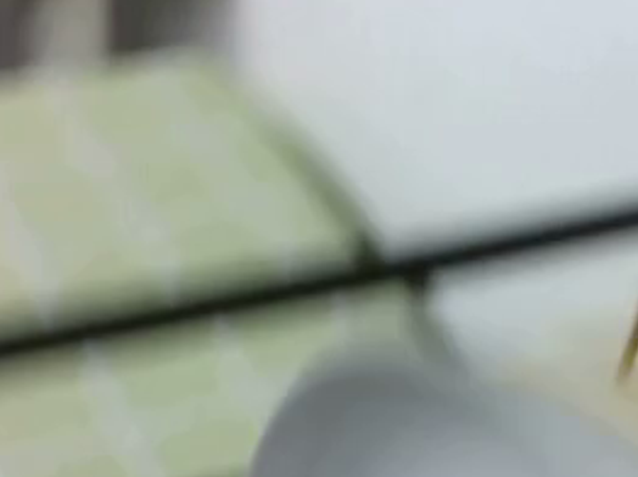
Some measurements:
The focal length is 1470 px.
From the viewpoint, the point at [232, 32] is farther than the point at [135, 453] by approximately 320 millimetres.
Seen from the camera, the point at [403, 217] lies at a depth of 574 millimetres.
In this image, the depth of the point at [588, 346] is roughly 439 millimetres.
The actual distance between the point at [220, 261] and the point at [588, 346] is close to 127 millimetres.
From where the picture was taken, the point at [154, 456] is about 400 millimetres away.
